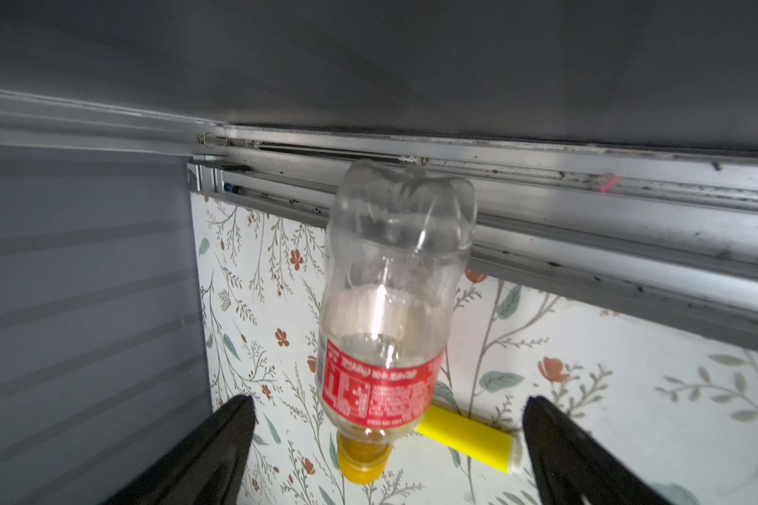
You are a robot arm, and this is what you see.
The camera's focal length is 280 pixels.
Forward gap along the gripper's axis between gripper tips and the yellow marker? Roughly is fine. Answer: 1 inch.
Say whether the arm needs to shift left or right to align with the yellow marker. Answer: Right.
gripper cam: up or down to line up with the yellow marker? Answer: Down.
